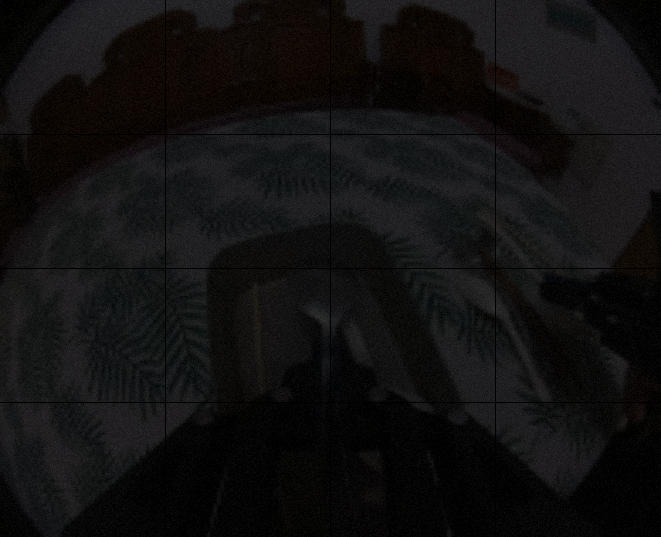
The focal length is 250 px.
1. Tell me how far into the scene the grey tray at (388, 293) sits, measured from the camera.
0.181 m.
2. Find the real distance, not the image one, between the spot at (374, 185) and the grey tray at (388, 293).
0.190 m.
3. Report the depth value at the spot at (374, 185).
0.314 m.
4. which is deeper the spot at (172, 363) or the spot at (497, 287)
The spot at (497, 287).
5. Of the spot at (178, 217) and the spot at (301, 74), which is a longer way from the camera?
The spot at (301, 74).
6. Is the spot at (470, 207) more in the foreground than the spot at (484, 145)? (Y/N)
Y.
